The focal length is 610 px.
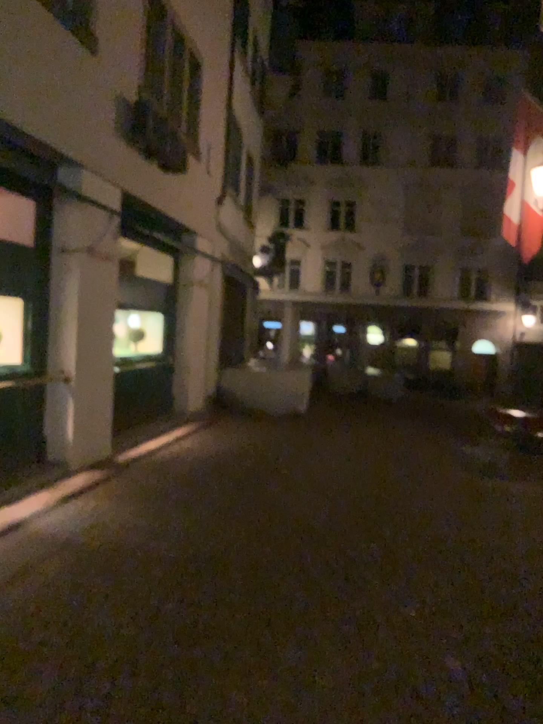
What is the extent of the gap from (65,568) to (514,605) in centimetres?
289

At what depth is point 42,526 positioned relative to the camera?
15.1 ft

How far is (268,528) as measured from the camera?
195 inches

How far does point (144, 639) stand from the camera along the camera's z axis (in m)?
3.13

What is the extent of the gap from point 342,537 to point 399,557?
493 millimetres

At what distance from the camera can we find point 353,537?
16.0ft

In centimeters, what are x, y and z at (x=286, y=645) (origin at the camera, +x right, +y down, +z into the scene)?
(8, 151, 318)

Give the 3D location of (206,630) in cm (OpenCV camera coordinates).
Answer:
(-34, 148, 327)

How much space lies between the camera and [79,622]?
10.7 ft

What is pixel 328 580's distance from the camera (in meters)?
4.05

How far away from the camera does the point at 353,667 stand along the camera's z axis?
301cm

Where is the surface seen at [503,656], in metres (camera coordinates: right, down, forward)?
(1.24, 1.60, 3.25)

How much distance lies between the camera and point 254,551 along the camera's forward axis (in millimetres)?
4465

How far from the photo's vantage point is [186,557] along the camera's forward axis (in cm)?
428
